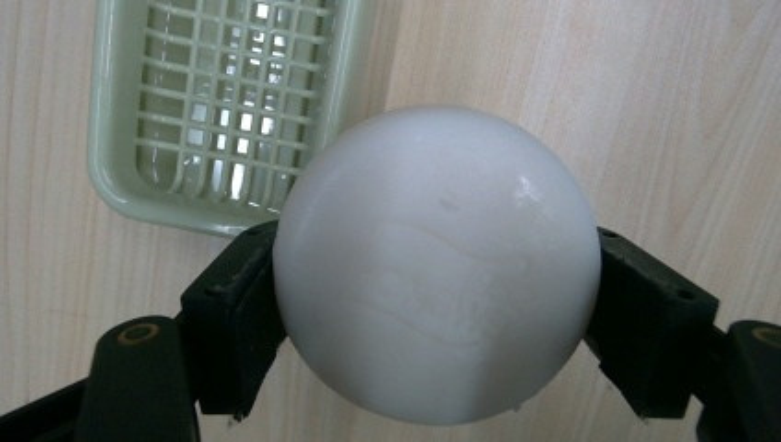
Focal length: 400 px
The true width of the white round soap is 6.1 cm.
